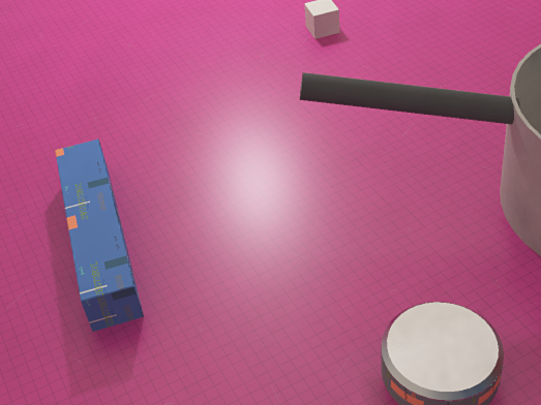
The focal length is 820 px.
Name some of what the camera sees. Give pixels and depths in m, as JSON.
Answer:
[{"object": "block", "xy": [322, 18], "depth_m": 0.928}, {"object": "box", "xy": [97, 238], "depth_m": 0.683}, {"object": "can", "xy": [442, 361], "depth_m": 0.571}]

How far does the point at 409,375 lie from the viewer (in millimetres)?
565

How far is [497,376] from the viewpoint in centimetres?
56.3

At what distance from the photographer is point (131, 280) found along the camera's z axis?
645 millimetres

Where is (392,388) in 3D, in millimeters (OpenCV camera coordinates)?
(86, 132, 581)

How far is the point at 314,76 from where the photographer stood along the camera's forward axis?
2.109ft

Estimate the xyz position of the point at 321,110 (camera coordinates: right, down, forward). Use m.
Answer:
(0.052, -0.096, 0.846)

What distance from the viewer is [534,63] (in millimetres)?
700

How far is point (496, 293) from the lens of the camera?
2.145ft

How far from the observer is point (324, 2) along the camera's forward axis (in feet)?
3.09

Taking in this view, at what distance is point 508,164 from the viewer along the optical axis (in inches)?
26.83

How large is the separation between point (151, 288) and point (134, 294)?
0.04 metres
